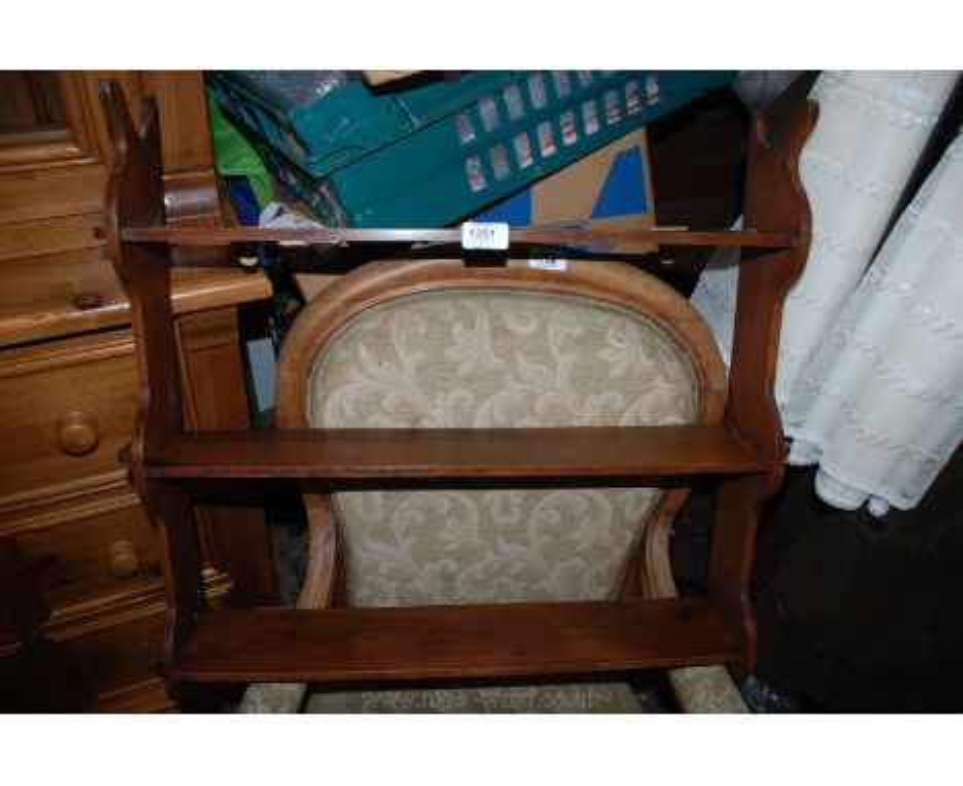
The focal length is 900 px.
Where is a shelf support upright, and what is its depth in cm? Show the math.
Position in the image: (151, 352)
Edge pixels: (118, 85), (171, 690)
Apparent size = √((171 - 118)² + (690 - 85)²) = 607 px
Physical size ≈ 62.5 cm
Depth = focal length · physical size / apparent size = 900 · 62.5 / 607 = 92.7 cm
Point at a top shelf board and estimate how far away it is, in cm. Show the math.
Position in the image: (447, 233)
Edge pixels: (120, 233), (793, 239)
Apparent size = √((793 - 120)² + (239 - 233)²) = 673 px
Physical size ≈ 66.5 cm
Depth = focal length · physical size / apparent size = 900 · 66.5 / 673 = 88.9 cm
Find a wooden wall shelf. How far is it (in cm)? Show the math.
Position in the image: (461, 461)
Edge pixels: (134, 474), (782, 449)
Apparent size = √((782 - 134)² + (474 - 449)²) = 648 px
Physical size ≈ 71.7 cm
Depth = focal length · physical size / apparent size = 900 · 71.7 / 648 = 99.6 cm
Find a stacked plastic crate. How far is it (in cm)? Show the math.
Position in the image: (439, 132)
Edge pixels: (262, 149), (731, 79)
Apparent size = √((731 - 262)² + (149 - 79)²) = 474 px
Physical size ≈ 54.8 cm
Depth = focal length · physical size / apparent size = 900 · 54.8 / 474 = 104.1 cm
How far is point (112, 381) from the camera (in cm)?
102.5
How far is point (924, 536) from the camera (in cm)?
113.0
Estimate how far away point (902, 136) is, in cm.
92.7
